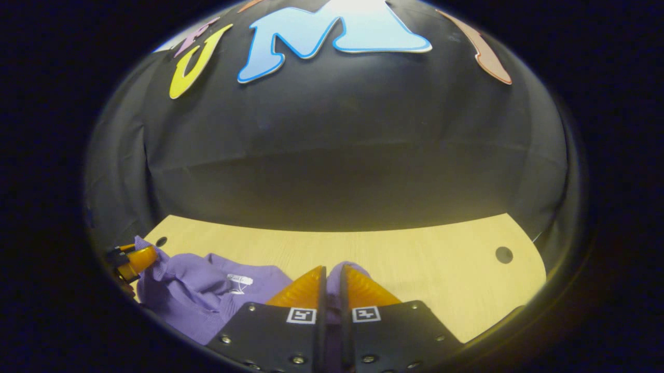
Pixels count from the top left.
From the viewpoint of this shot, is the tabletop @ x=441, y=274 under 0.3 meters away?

Yes.

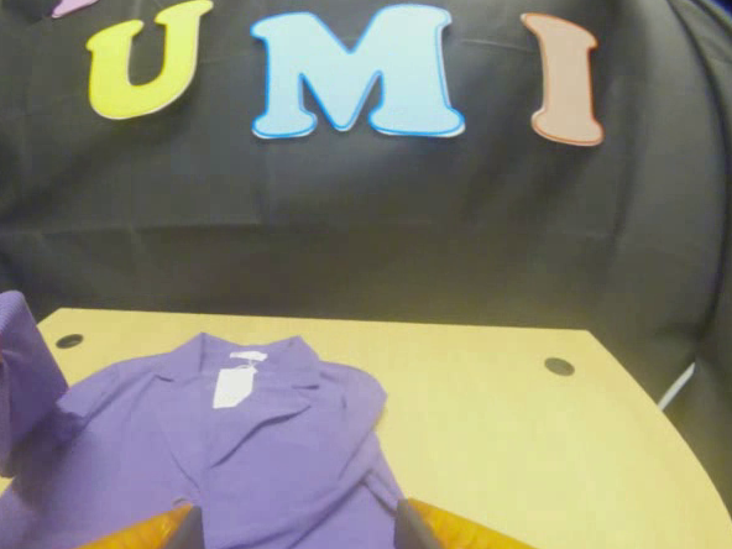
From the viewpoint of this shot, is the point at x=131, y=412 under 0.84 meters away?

Yes.

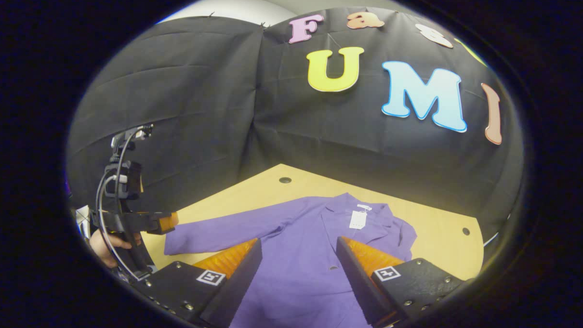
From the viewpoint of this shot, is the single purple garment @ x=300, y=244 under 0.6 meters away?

Yes.

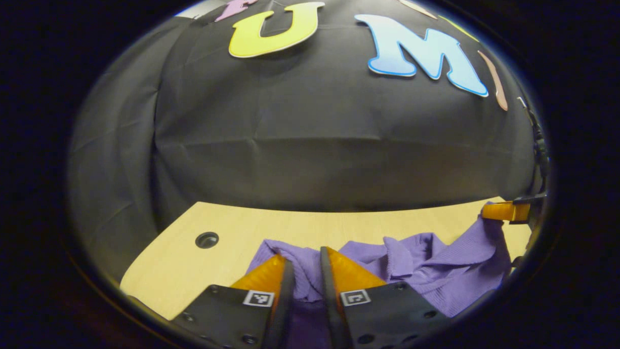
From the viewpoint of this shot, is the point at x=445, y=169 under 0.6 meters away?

Yes.

